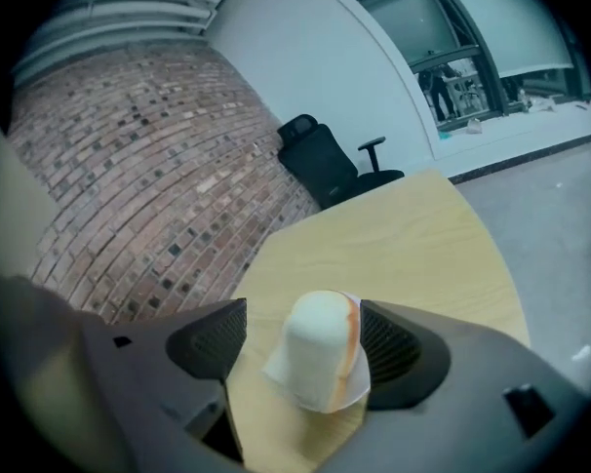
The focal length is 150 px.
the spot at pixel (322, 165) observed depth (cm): 108.8
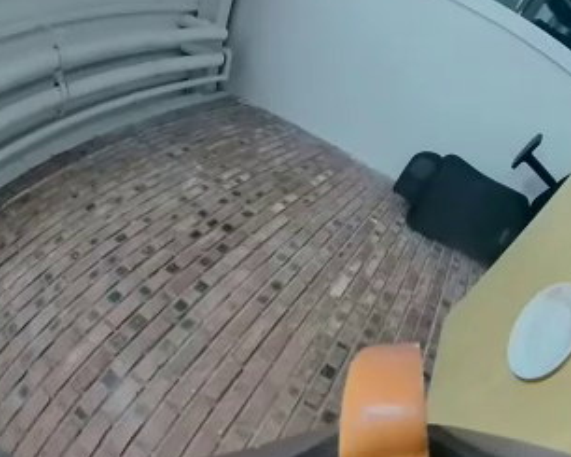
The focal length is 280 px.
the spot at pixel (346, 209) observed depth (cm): 138.2
